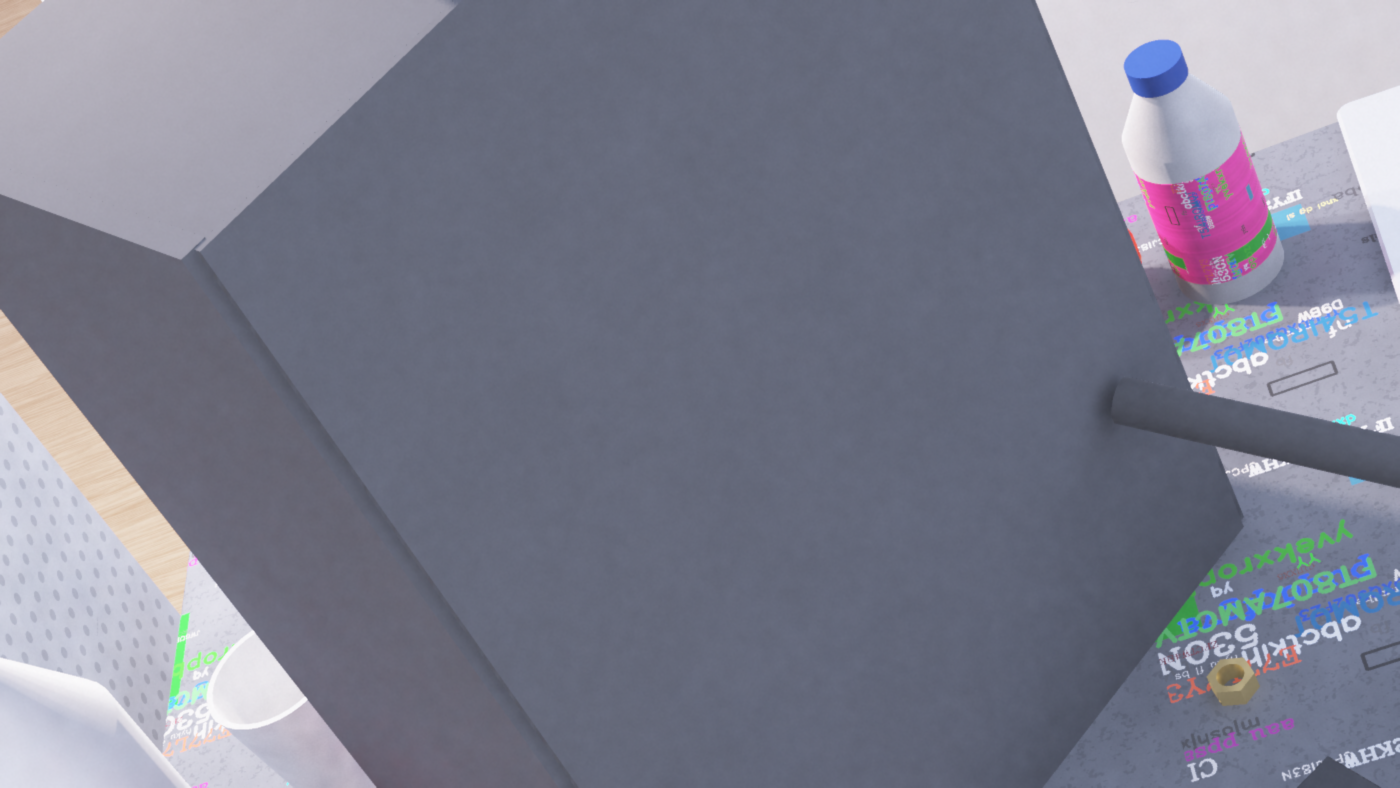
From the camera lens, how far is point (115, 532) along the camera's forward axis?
284.7 cm

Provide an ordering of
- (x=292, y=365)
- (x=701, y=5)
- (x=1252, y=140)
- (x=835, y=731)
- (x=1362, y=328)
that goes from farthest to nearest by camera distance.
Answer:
(x=1252, y=140) → (x=1362, y=328) → (x=835, y=731) → (x=701, y=5) → (x=292, y=365)

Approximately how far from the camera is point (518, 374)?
0.916m

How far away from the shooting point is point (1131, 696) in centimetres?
120.9

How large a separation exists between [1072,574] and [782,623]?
18.5cm

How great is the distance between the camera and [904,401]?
1062 millimetres

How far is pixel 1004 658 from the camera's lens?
3.771 feet

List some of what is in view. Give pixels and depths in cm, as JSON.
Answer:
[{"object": "bottle", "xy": [1197, 179], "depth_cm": 131.8}]

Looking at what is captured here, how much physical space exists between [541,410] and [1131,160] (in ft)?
1.665

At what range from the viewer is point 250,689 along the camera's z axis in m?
1.369

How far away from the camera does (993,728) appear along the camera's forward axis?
1.156 m

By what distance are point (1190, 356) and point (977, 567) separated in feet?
0.943

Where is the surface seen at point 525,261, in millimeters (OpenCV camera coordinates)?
(-61, -46, 906)

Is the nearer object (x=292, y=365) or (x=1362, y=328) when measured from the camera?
(x=292, y=365)

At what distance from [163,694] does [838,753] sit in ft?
2.097

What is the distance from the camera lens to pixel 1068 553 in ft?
3.818

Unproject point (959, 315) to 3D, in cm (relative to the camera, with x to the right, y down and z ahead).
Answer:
(10.7, -3.2, 107.3)

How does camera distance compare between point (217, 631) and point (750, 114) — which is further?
point (217, 631)
